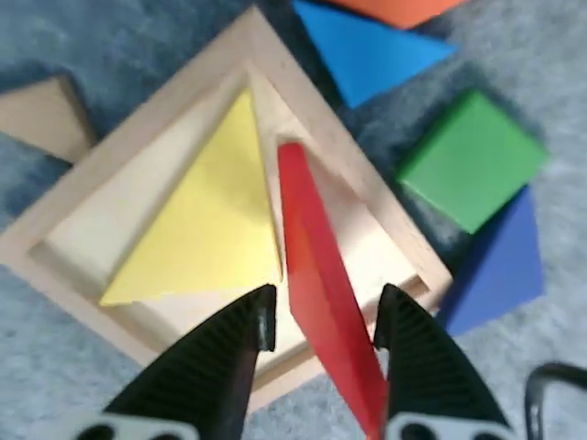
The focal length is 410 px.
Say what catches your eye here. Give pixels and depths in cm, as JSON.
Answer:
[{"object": "tray", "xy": [138, 138], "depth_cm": 12.3}, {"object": "green square", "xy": [471, 159], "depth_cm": 12.9}, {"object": "smooth yellow triangle", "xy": [206, 221], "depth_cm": 14.2}, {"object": "lighter blue triangle", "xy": [368, 49], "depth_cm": 11.6}, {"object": "bare-wood triangle", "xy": [42, 115], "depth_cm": 12.7}]

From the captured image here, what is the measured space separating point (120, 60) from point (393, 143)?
0.09m

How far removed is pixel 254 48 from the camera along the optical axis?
4.43 inches

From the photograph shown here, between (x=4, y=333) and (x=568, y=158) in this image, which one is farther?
(x=4, y=333)

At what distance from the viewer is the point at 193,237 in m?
0.14

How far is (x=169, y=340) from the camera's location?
17.0cm

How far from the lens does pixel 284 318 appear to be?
0.549 feet

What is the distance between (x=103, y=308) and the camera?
15.7 centimetres

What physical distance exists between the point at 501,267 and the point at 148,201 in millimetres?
123

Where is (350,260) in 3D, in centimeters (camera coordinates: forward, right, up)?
(15.4, 1.7, -1.5)

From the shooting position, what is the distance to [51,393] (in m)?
0.19

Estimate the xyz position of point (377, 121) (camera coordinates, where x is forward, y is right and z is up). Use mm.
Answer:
(134, 24, 32)

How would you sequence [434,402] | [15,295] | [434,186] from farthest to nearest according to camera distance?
[15,295] > [434,186] > [434,402]

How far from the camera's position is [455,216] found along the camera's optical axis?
13.8 cm

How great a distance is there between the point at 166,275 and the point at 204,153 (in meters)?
0.05

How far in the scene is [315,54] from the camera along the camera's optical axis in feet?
0.41

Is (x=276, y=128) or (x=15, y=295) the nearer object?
(x=276, y=128)

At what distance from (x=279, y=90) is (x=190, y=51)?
0.03 metres
